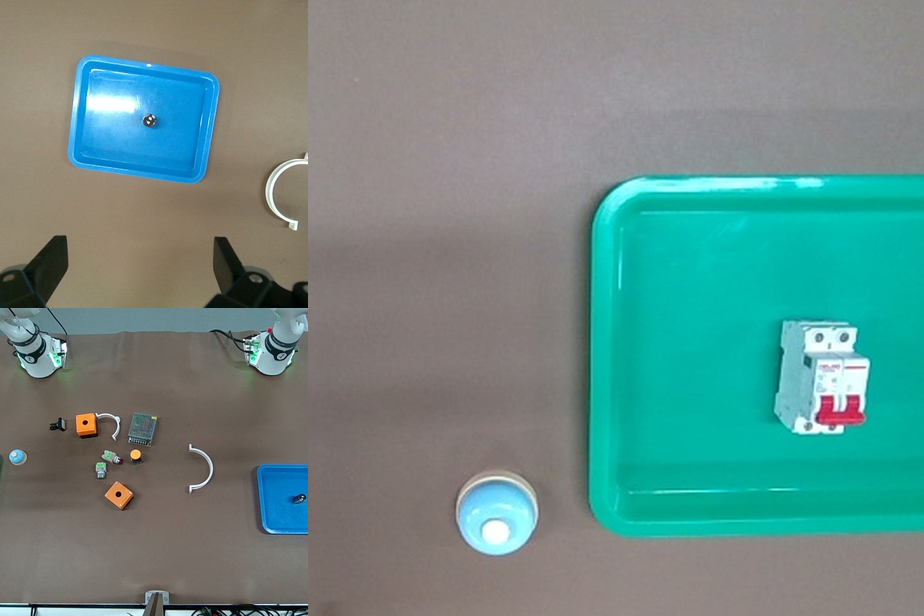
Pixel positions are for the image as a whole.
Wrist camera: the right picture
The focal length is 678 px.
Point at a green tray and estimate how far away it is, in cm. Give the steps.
Location: (612, 328)
Edge pixels: (833, 175), (833, 532)
Size in pixels = 532 − 175 = 357 px
Real size ≈ 26.5 cm
Distance = focal length × real size / size in pixels = 678 × 26.5 / 357 = 50.3 cm
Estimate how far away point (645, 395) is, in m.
0.511
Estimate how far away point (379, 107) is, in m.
0.445
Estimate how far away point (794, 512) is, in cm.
52.0
